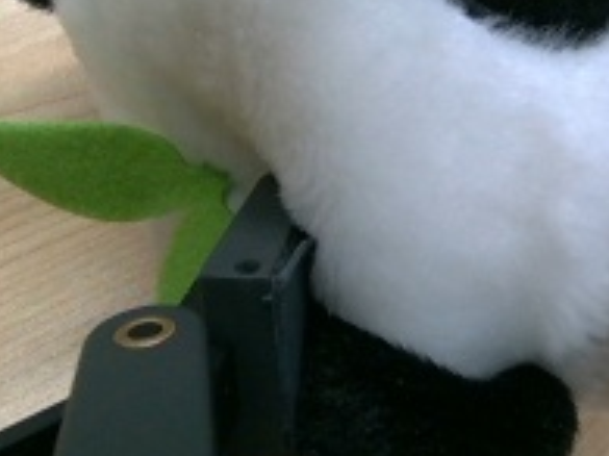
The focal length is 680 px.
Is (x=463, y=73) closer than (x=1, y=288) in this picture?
Yes

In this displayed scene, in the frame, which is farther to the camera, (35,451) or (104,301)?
(104,301)

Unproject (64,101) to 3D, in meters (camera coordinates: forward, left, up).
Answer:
(0.160, 0.052, 0.028)

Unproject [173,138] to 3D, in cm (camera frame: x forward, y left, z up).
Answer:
(12.0, 2.1, 1.5)

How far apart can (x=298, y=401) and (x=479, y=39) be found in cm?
4.8

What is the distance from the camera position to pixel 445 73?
8.0 cm

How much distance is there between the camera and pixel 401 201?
0.284 ft

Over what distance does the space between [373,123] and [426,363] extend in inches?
1.35

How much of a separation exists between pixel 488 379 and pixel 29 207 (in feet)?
0.327

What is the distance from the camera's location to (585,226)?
0.080 m

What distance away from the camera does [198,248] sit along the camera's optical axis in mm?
111

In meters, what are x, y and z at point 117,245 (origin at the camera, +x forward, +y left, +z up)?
(0.145, 0.036, -0.003)

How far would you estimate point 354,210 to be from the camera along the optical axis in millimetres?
89

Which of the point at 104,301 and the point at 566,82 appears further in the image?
the point at 104,301

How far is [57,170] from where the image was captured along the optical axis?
122 millimetres

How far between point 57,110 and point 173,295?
0.064 metres

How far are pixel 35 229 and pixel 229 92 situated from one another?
0.209 feet

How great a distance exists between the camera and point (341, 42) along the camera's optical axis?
3.29 inches

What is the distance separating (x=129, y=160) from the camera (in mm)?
121

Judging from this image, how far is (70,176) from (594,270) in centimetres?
8.7

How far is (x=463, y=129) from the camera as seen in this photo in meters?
0.081
